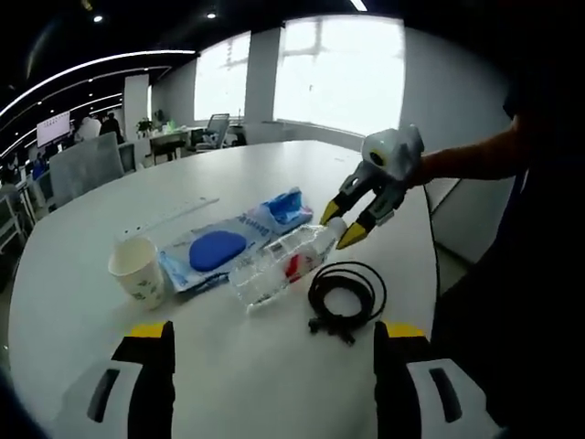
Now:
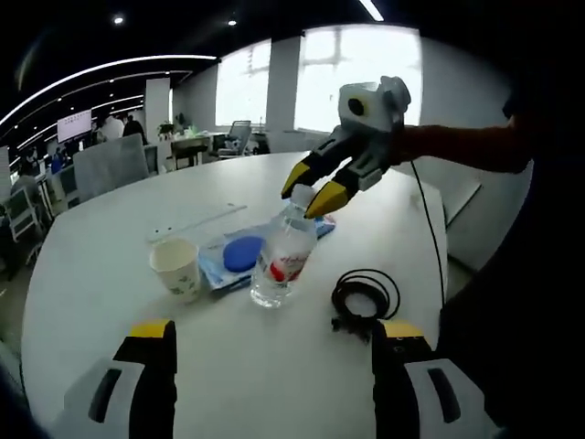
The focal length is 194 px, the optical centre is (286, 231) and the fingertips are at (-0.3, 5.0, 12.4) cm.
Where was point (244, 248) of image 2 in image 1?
[212, 244]
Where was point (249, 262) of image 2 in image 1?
[216, 259]
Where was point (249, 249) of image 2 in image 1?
[217, 245]
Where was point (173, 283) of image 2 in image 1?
[133, 287]
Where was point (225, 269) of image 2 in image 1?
[191, 268]
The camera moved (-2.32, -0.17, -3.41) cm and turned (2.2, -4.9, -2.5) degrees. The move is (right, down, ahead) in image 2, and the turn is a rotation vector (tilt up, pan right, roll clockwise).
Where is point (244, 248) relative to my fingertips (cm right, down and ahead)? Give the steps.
Same point in image 1: (212, 244)
Lens distortion: too large to triangulate
Depth ≈ 36.6 cm
Right of the camera = (x - centre x) * depth / focal length = (244 - 286) * 36.6 / 194 = -7.9 cm
Down from the camera = (y - centre y) * depth / focal length = (248 - 231) * 36.6 / 194 = 3.2 cm
Offset = (right, down, depth) - fingertips = (-7.9, 3.2, 36.6) - (-0.3, 5.0, 12.4) = (-7.6, -1.8, 24.2) cm
Between the fingers? no
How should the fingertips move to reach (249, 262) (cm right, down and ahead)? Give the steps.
Same point in image 1: (216, 259)
Lens distortion: too large to triangulate
Depth ≈ 33.8 cm
Right of the camera ≈ -6.6 cm
Down from the camera ≈ 5.4 cm
Offset = (right, down, depth) - fingertips = (-6.6, 5.4, 33.8) - (-0.3, 5.0, 12.4) = (-6.3, 0.4, 21.4) cm
Between the fingers? no
